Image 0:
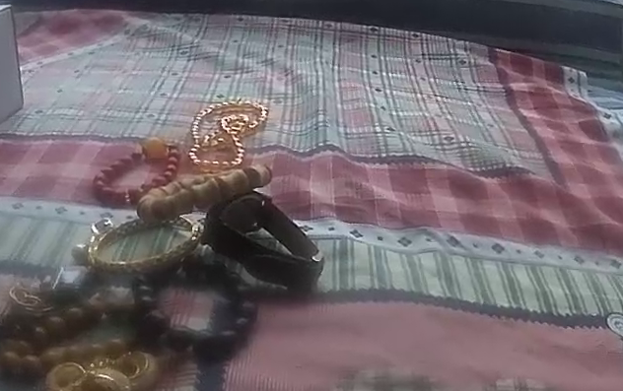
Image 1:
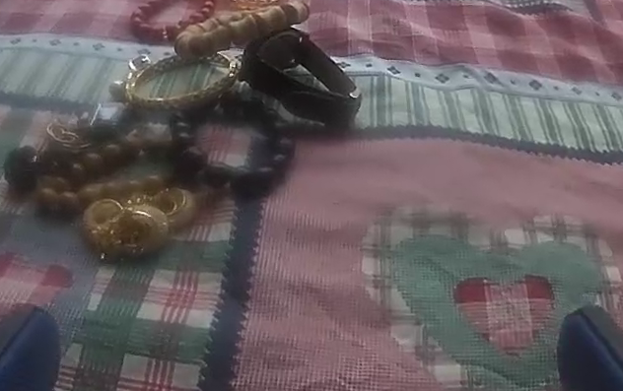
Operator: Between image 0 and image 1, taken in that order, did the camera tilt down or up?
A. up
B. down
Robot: B
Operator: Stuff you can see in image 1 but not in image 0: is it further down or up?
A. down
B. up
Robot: A
